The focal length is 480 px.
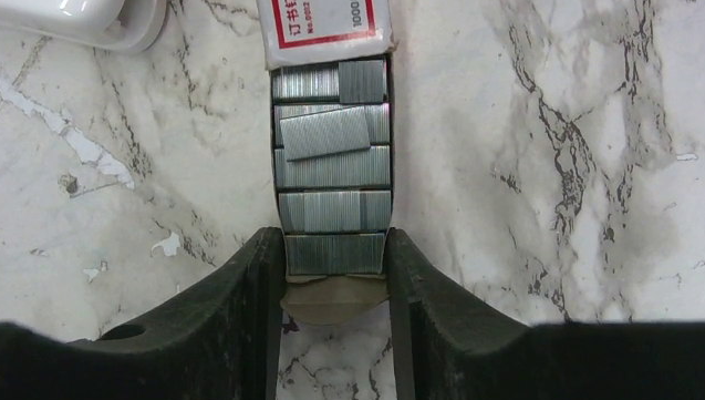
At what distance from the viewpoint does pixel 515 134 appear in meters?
0.150

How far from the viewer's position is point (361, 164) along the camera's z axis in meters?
0.140

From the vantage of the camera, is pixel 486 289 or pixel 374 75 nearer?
pixel 374 75

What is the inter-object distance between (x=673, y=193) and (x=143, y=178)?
17.0 centimetres

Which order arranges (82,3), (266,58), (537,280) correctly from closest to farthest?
(82,3), (266,58), (537,280)

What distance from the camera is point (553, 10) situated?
0.479 ft

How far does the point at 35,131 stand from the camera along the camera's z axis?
0.498ft

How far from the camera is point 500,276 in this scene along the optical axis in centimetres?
15.6

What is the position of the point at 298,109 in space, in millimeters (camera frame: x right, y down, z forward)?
(-16, -26, 137)

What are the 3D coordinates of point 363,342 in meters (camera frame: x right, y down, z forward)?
(0.004, 0.046, 0.158)

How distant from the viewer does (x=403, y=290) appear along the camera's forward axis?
0.102 meters

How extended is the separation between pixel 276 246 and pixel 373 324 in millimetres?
48

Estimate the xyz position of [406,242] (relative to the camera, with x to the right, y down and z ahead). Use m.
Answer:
(0.014, 0.011, 0.129)

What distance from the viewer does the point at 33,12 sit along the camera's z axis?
0.113 m

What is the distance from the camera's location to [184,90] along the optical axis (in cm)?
15.0

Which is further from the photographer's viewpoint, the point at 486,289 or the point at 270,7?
the point at 486,289

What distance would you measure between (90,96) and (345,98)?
83 millimetres

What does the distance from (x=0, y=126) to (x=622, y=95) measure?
198 mm

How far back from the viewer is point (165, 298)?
6.20 inches

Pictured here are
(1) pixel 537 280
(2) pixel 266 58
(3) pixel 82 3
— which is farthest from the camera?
(1) pixel 537 280

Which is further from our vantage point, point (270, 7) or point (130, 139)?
point (130, 139)

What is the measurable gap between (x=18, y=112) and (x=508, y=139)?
157 millimetres
